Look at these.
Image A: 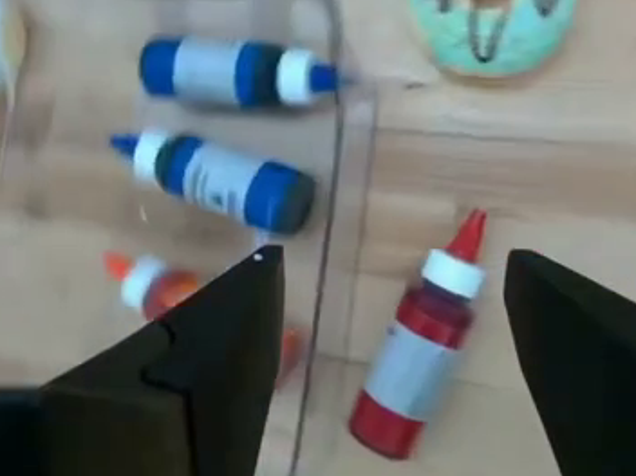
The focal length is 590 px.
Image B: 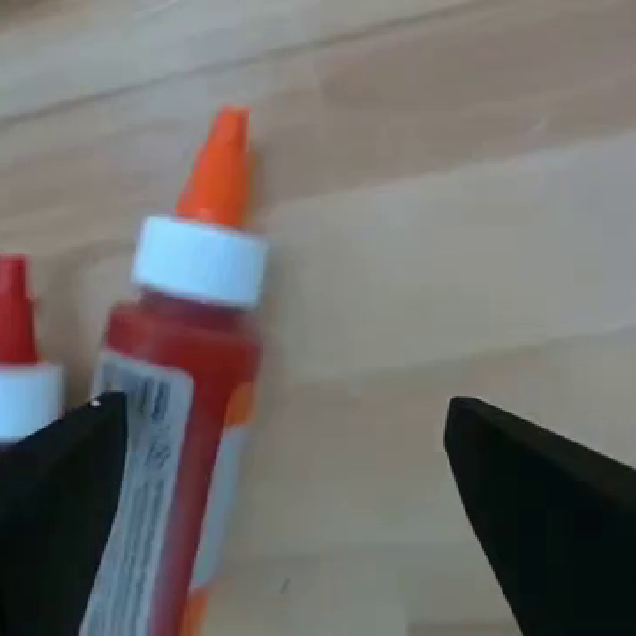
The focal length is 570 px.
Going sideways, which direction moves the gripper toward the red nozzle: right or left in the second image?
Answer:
left
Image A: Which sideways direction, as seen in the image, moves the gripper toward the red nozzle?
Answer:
right
